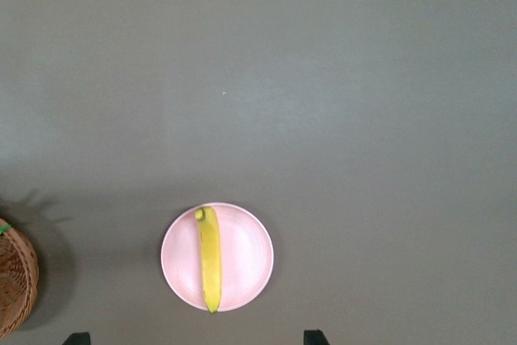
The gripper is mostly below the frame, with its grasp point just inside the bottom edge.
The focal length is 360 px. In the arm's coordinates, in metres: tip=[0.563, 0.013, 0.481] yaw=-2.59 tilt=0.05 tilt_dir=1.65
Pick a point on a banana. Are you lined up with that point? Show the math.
Banana: at (205, 216)
Spot straight below the gripper: (218, 197)
Gap right in the picture ≈ -0.019 m
Gap up in the picture ≈ -0.021 m
Picture right, in the arm's axes = (cos(yaw), sin(yaw)) = (cos(-2.59), sin(-2.59)) = (-0.852, -0.524)
Picture up, in the arm's axes = (-sin(yaw), cos(yaw)) = (0.524, -0.852)
Move = gap right × picture right + gap up × picture up = -0.019 × (-0.852, -0.524) + (-0.021) × (0.524, -0.852) = (0.005, 0.028) m
New position = tip + move = (0.563, 0.013) + (0.005, 0.028) = (0.568, 0.041) m
Distance to move = √(0.005² + 0.028²) = 0.028 m
Lined up (within 0.02 m)? 0.028 ≥ 0.02, so no
